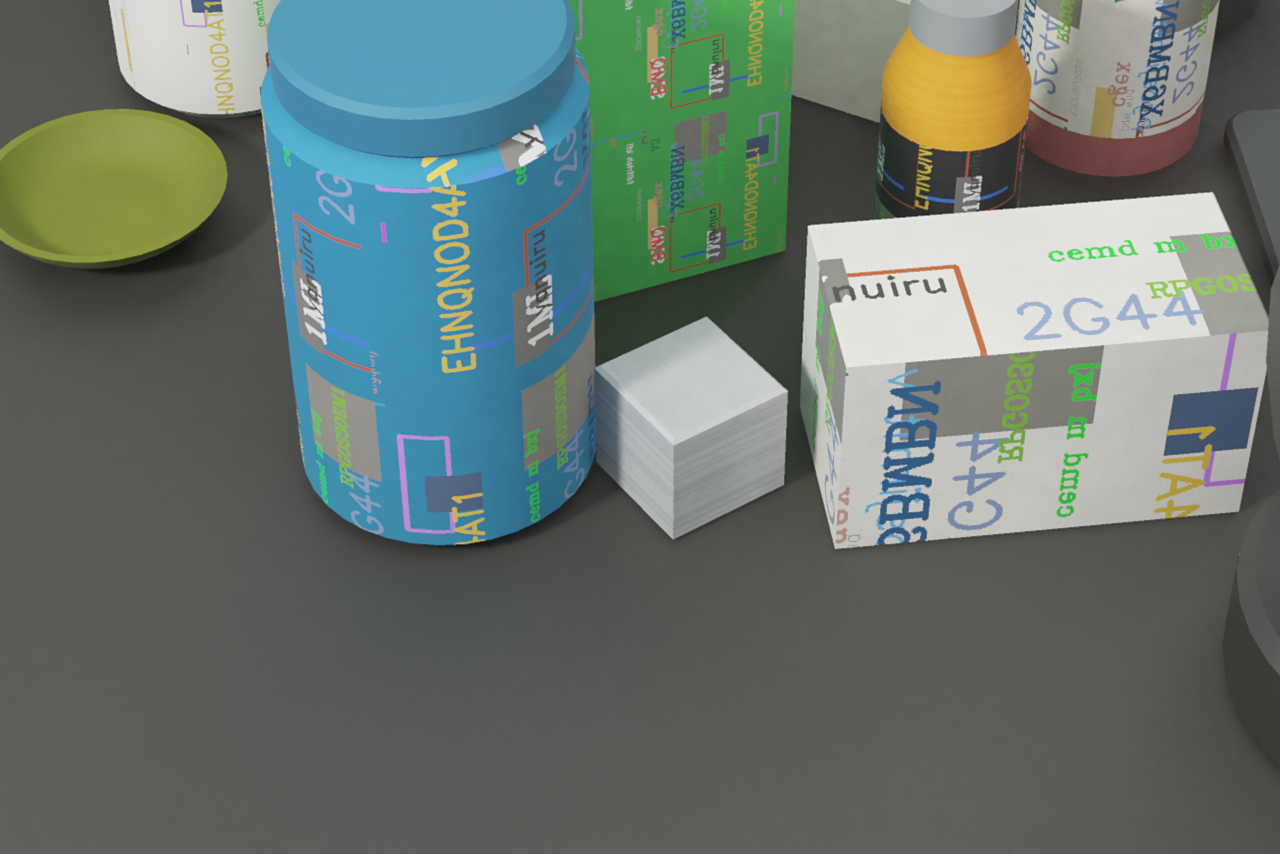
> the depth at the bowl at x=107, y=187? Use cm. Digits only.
88.2
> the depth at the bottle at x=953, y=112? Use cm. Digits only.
79.3
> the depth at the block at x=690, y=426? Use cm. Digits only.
75.0
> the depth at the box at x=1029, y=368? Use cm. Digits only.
73.2
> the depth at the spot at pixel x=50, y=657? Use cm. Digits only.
74.1
